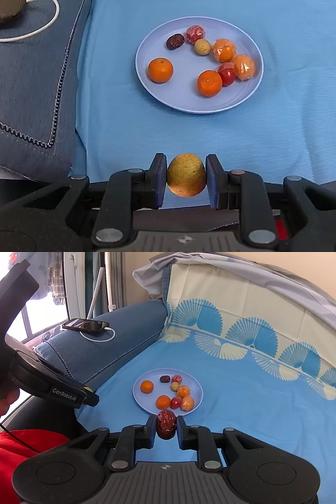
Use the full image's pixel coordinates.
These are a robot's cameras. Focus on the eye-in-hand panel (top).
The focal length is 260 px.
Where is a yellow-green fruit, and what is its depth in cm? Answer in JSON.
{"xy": [186, 179], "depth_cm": 12.9}
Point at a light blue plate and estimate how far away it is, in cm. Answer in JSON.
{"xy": [181, 94], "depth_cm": 39.0}
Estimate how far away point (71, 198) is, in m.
0.077
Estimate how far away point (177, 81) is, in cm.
40.3
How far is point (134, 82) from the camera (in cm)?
40.1
